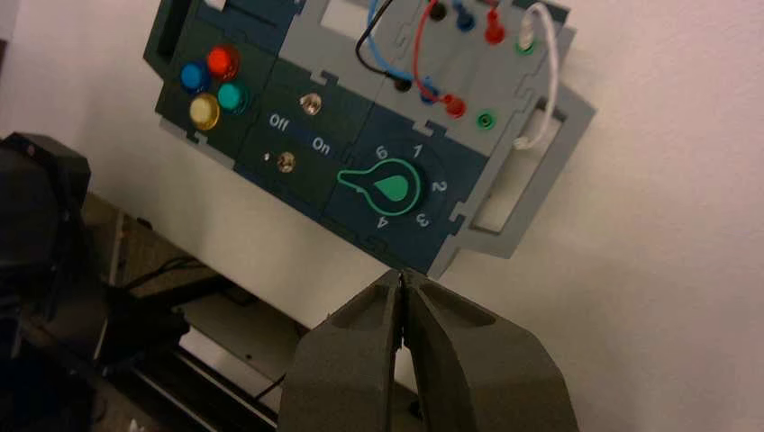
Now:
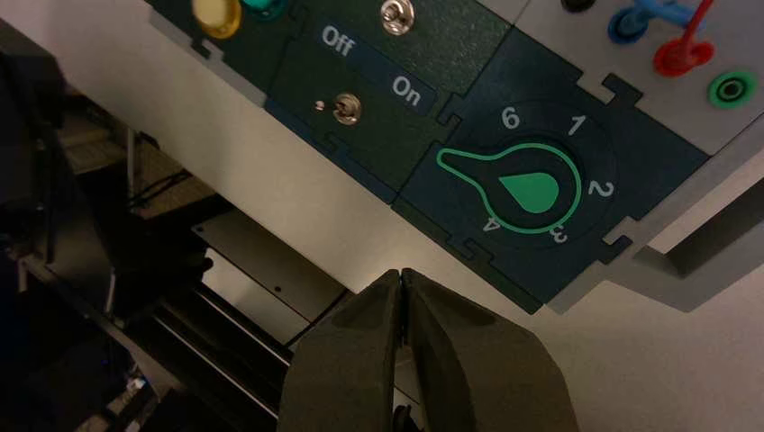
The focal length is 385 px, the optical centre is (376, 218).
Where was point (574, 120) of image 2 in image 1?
[415, 148]
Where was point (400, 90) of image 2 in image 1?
[317, 146]
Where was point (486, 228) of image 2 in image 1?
[379, 225]
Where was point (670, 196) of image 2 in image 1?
[476, 184]
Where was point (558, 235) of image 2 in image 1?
[422, 221]
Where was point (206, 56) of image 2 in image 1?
[196, 141]
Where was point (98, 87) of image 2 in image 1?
[108, 187]
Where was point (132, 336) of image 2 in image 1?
[115, 384]
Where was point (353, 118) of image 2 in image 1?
[290, 167]
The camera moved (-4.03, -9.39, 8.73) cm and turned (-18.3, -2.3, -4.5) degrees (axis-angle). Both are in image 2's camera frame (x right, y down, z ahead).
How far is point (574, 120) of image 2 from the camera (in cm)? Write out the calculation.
Same point in image 1: (415, 148)
Lens distortion: small
Without the rotation = (415, 148) rotated by (18.3, 2.3, 4.5) degrees = (448, 12)
Disparity in x = 448 - 574 = -126 px
Pixels from centre = 448 - 376 = 72 px
Depth = (focal length * move right - pixels from centre * move ahead) / disparity = (385 * (-4.03) - 72 * 8.73) / (-126) = (-1551.55 - 628.56) / (-126) = -2180.11 / (-126) = 17.3 cm
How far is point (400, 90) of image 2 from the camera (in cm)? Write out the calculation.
Same point in image 1: (317, 146)
Lens distortion: small
Without the rotation = (317, 146) rotated by (18.3, 2.3, 4.5) degrees = (338, 2)
Disparity in y = 2 - 90 = -88 px
Pixels from centre = 2 - 218 = -216 px
Depth = (focal length * move down - pixels from centre * move ahead) / disparity = (385 * (-9.39) - (-216) * 8.73) / (-88) = (-3615.15 - (-1885.68)) / (-88) = -1729.47 / (-88) = 19.7 cm
